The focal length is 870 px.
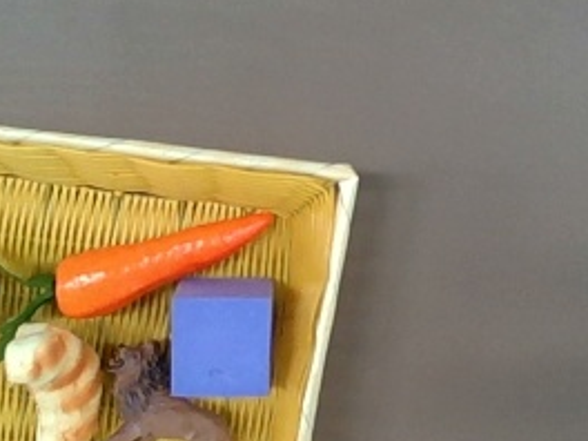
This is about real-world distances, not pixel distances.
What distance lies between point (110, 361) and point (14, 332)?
0.06 m

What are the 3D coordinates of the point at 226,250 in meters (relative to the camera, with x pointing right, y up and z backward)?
(-0.042, -0.019, -0.550)

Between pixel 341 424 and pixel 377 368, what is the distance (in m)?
0.05

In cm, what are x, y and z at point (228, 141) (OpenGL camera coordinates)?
(-4.2, 5.1, -56.4)

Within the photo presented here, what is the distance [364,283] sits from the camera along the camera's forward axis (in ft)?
1.89

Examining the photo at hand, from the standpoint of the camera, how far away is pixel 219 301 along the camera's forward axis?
1.693 ft

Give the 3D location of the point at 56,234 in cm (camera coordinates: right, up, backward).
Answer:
(-15.4, -1.0, -57.2)

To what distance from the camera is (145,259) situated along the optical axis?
0.55 m

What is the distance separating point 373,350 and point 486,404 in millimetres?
88

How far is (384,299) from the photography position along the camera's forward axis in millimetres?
578

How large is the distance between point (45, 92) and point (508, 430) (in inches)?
15.15

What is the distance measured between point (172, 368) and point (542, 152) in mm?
274

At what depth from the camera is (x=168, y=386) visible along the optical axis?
560mm

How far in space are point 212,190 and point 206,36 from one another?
99mm

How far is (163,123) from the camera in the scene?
1.848 feet

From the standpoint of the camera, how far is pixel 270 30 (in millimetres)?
551

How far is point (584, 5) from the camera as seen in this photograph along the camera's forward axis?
0.54 m

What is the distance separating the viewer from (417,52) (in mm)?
551
